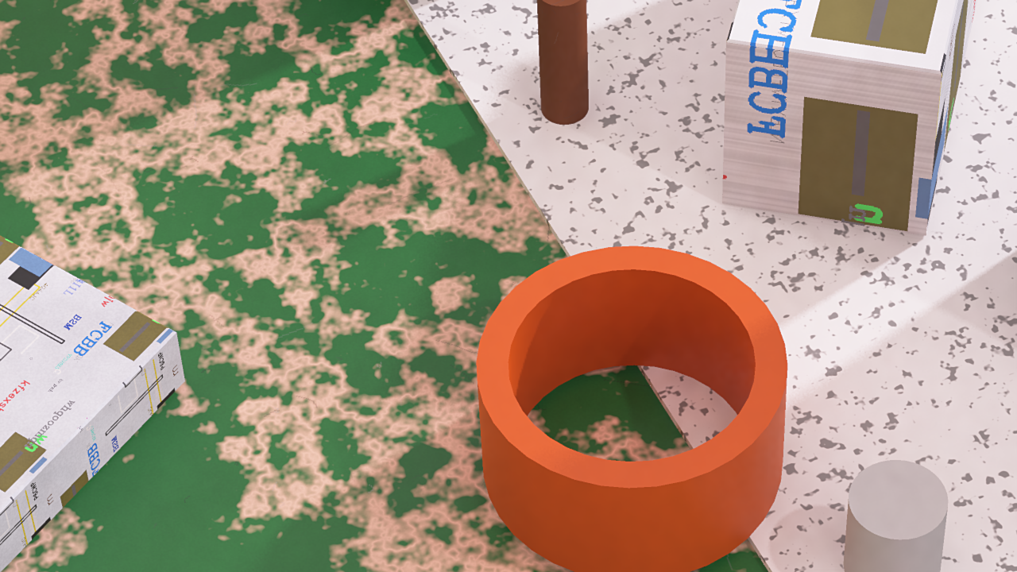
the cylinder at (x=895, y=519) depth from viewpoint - 38.5 inches
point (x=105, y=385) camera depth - 40.8 inches
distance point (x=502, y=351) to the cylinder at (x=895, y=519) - 5.2 inches
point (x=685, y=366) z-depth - 41.6 inches
